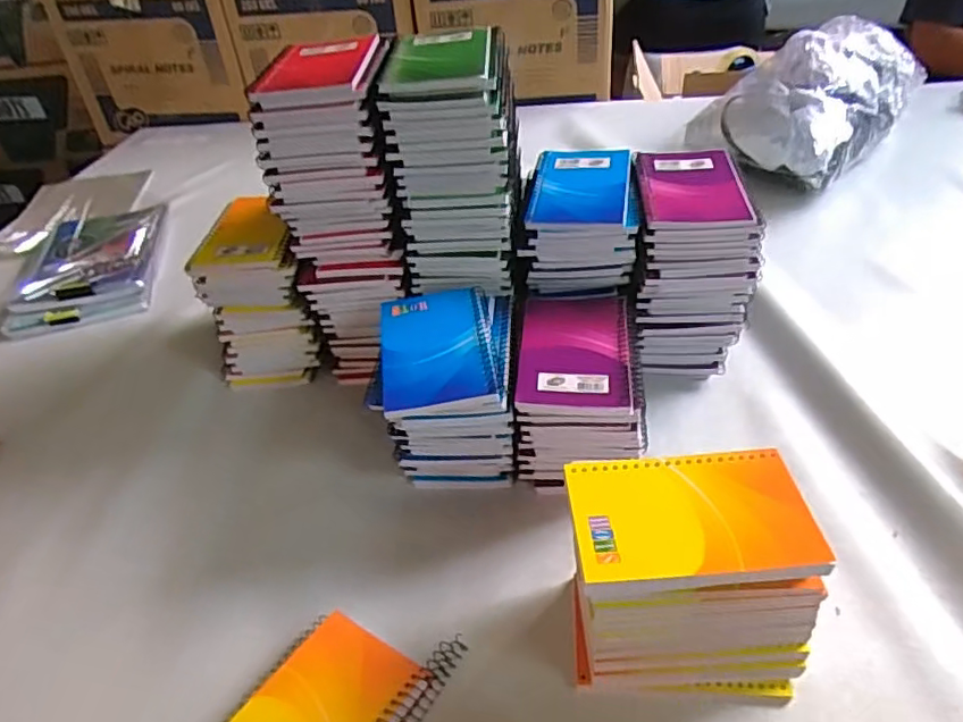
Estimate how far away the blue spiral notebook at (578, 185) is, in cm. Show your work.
Edges: (530, 187), (631, 187)
Real size ≈ 8.9 cm
Size in pixels = 631 - 530 = 101 px
Focal length ≈ 640 px
Distance = focal length × real size / size in pixels = 640 × 8.9 / 101 = 56.4 cm
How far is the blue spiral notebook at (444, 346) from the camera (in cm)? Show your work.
Edges: (447, 290), (446, 413)
Real size ≈ 9.4 cm
Size in pixels = √((447 - 446)² + (413 - 290)²) = 123 px
Distance = focal length × real size / size in pixels = 640 × 9.4 / 123 = 48.9 cm
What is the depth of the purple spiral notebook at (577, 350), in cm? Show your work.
Edges: (516, 358), (637, 358)
Real size ≈ 9.3 cm
Size in pixels = 637 - 516 = 121 px
Distance = focal length × real size / size in pixels = 640 × 9.3 / 121 = 49.2 cm
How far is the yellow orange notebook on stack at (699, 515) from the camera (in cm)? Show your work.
Edges: (575, 565), (826, 538)
Real size ≈ 14.3 cm
Size in pixels = √((826 - 575)² + (565 - 538)²) = 252 px
Distance = focal length × real size / size in pixels = 640 × 14.3 / 252 = 36.3 cm
